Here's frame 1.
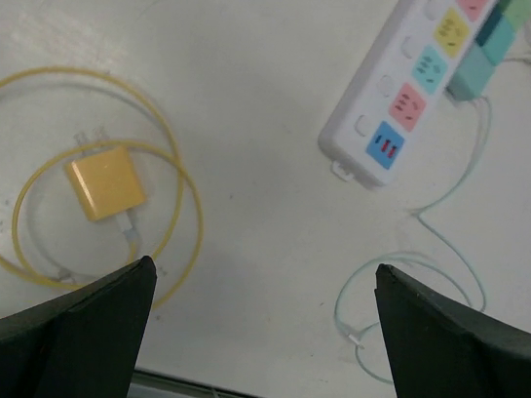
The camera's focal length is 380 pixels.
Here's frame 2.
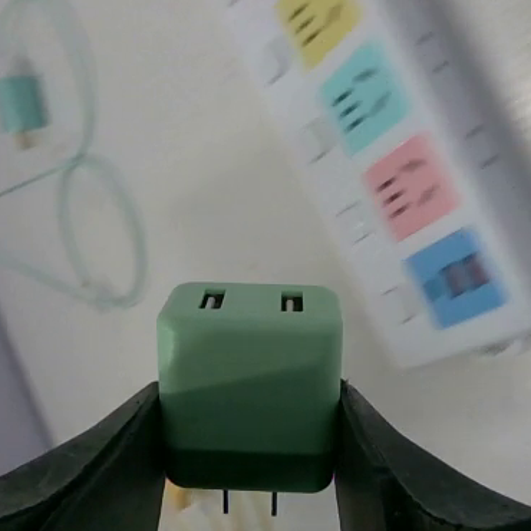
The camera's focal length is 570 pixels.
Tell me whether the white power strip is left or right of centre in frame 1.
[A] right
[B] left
A
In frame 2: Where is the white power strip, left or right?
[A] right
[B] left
A
